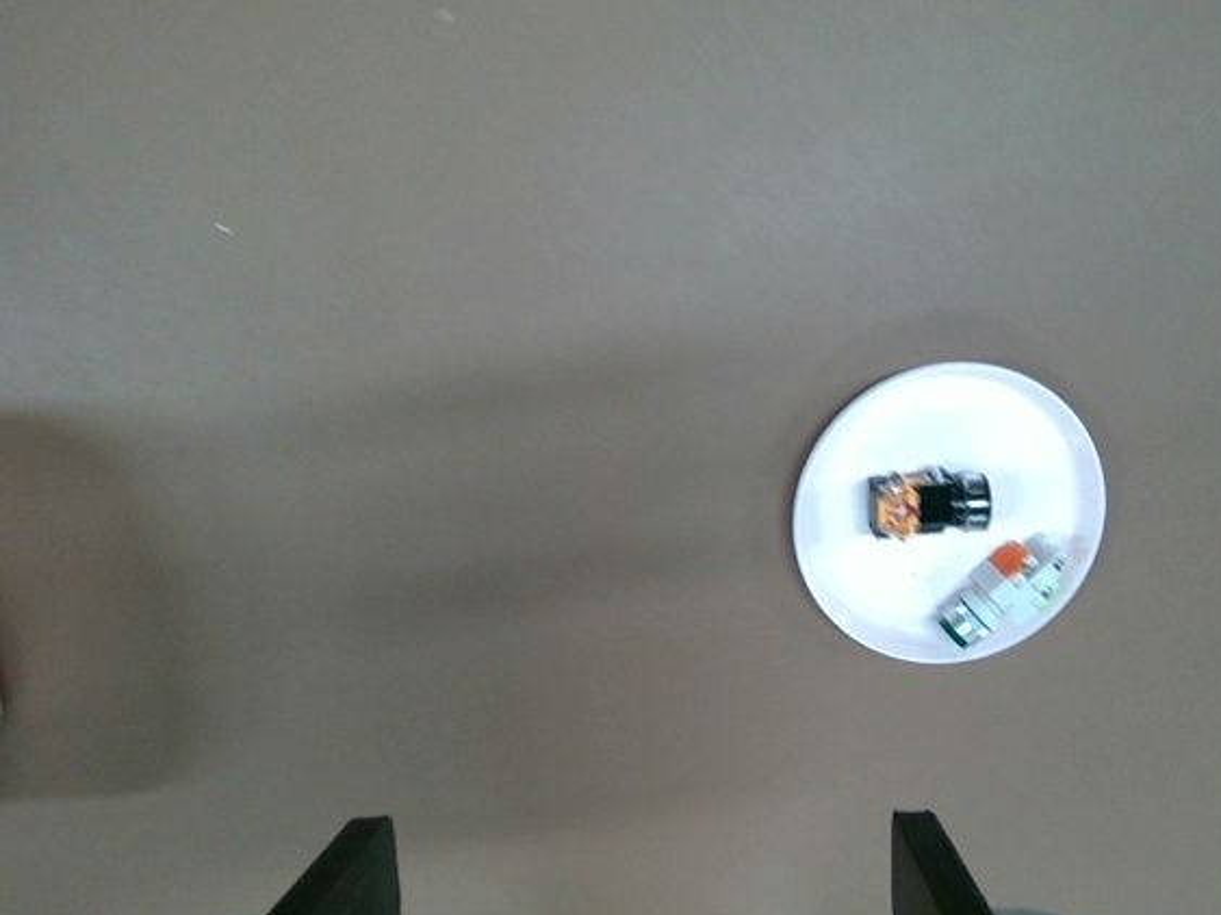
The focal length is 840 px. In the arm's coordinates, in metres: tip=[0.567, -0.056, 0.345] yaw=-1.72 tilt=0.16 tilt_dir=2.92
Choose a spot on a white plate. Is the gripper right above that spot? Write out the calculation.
White plate: at (990, 421)
Spot straight below the gripper: (681, 464)
Error right in the image ≈ 0.182 m
Error up in the image ≈ 0.024 m
Image right, in the arm's axes = (cos(yaw), sin(yaw)) = (cos(-1.72), sin(-1.72)) = (-0.149, -0.989)
Image up, in the arm's axes = (-sin(yaw), cos(yaw)) = (0.989, -0.149)
Move = error right × image right + error up × image up = 0.182 × (-0.149, -0.989) + 0.024 × (0.989, -0.149) = (-0.003, -0.184) m
Target = tip + move = (0.567, -0.056) + (-0.003, -0.184) = (0.564, -0.240) m
Distance to move = √((-0.003)² + (-0.184)²) = 0.184 m
Lined up (within 0.02 m)? 0.184 ≥ 0.02, so no
